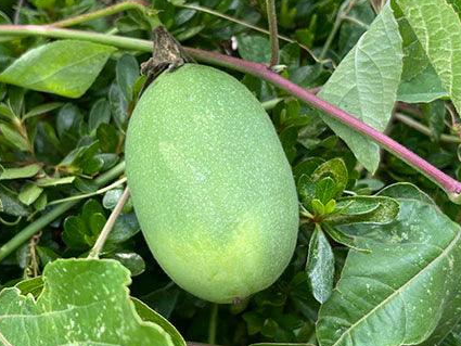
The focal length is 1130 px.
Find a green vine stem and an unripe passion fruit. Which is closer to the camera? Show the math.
Green vine stem: at (245, 68), depth: about 36.7 cm
Unripe passion fruit: at (212, 184), depth: about 31.4 cm
Comparison: 31.4 < 36.7
Answer: unripe passion fruit
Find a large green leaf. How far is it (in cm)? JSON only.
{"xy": [384, 308], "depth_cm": 32.8}
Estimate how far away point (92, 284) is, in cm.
29.6
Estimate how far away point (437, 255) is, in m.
0.34
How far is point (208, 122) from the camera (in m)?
0.33
